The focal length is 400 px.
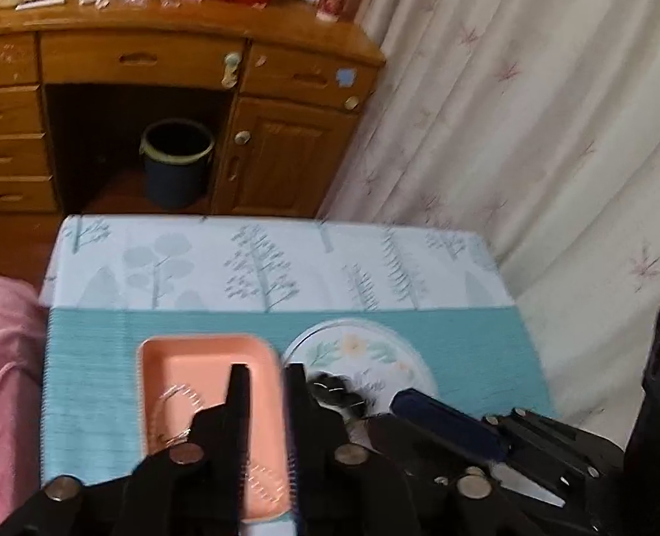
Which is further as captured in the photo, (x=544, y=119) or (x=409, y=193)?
(x=409, y=193)

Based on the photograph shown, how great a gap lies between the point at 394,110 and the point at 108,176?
3.346 ft

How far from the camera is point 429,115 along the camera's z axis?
80.3 cm

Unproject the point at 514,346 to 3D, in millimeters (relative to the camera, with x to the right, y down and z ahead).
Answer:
(293, 117, 570)

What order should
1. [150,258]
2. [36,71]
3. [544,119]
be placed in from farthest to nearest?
[36,71] → [544,119] → [150,258]

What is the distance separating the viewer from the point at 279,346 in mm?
429

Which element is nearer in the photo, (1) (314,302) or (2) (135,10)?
(1) (314,302)

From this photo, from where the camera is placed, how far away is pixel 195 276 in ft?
1.44

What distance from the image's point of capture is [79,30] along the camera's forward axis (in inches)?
24.86

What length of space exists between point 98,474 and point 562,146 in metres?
0.75

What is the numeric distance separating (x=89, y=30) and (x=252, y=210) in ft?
2.43

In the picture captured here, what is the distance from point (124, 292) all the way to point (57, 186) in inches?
33.78

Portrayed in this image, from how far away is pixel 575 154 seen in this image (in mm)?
532

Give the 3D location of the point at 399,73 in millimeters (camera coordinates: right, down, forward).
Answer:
(184, -466, 882)

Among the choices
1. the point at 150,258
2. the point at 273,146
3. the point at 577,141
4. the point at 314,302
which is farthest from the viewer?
the point at 273,146

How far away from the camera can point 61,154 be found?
0.95m

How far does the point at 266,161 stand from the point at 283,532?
96.5 centimetres

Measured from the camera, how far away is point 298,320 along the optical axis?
457mm

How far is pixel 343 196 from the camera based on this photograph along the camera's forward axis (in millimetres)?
1174

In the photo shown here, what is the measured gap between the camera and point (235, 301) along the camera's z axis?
44.1 centimetres

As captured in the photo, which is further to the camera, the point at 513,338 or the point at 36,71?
the point at 36,71

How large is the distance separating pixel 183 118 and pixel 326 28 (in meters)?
0.62

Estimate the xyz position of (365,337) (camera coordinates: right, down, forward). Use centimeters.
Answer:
(4.4, 8.3, 47.7)
